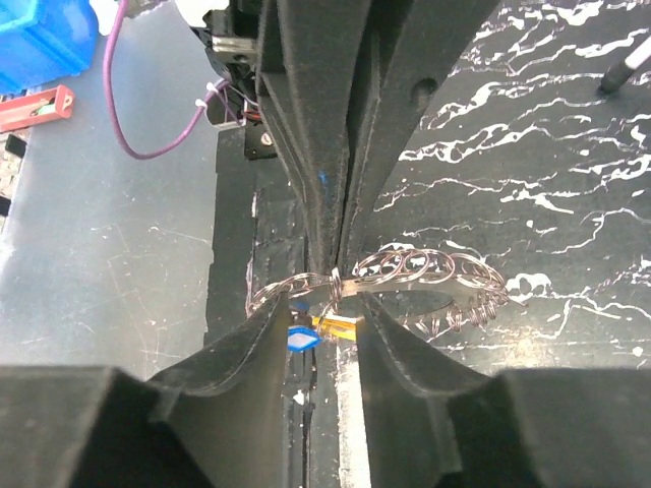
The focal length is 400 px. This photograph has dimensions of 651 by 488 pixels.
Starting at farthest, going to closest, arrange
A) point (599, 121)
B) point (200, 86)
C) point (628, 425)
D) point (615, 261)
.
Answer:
point (200, 86) → point (599, 121) → point (615, 261) → point (628, 425)

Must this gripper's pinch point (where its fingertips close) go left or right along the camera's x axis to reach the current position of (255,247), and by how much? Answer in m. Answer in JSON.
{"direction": "left", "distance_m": 0.080}

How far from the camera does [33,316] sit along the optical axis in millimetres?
539

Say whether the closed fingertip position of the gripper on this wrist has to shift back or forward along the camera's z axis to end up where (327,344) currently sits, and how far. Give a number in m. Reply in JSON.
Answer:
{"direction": "forward", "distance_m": 0.258}

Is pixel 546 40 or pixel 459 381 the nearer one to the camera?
pixel 459 381

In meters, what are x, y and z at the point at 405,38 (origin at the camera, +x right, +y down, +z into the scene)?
(0.020, -0.052, 0.098)

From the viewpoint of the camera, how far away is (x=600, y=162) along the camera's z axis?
1.243 ft

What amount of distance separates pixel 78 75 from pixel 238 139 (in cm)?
38.6

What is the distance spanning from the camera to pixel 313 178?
128 millimetres

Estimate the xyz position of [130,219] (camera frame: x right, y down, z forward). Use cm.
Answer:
(-26.6, -3.9, 54.0)

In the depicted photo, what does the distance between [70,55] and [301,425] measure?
688mm

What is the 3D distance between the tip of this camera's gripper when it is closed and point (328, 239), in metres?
0.024

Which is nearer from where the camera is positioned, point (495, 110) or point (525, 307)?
point (525, 307)

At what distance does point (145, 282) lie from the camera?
497 mm

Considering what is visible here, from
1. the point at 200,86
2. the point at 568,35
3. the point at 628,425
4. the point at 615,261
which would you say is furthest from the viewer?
the point at 200,86

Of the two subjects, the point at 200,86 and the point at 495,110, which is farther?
the point at 200,86

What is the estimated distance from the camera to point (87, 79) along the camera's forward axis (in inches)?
26.49

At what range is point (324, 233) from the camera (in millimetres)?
142

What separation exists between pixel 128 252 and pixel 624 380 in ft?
1.859

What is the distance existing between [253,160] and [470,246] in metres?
0.283

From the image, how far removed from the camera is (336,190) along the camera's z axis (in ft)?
0.429

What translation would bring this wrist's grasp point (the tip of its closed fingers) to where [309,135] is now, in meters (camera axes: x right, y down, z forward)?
(-0.003, -0.053, -0.031)

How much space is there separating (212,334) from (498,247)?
31.5 centimetres

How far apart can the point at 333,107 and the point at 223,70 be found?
0.398 m

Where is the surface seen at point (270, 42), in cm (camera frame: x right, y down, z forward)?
(-1.7, -6.1, 11.8)

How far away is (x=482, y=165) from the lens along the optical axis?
413mm

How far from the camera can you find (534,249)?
372 mm
